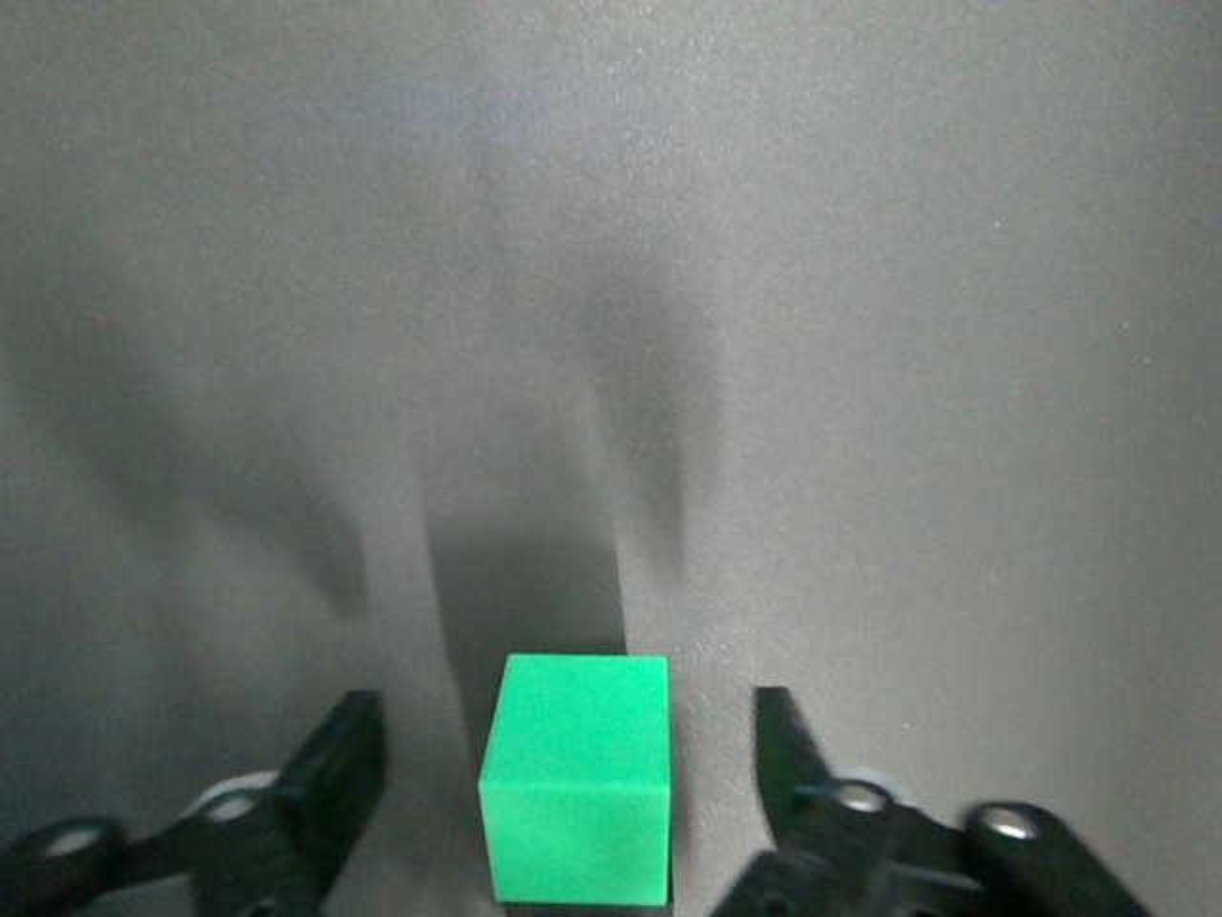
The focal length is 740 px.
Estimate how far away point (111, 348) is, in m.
0.169
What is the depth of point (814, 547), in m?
0.198
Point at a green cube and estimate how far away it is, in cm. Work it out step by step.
Pixel: (577, 774)
Opposite edges: (480, 780), (671, 780)
Size in the image = 671 - 480 = 191 px
Actual size ≈ 3.2 cm
Depth = focal length · actual size / size in the image = 740 · 3.2 / 191 = 12.4 cm
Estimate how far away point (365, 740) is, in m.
0.144
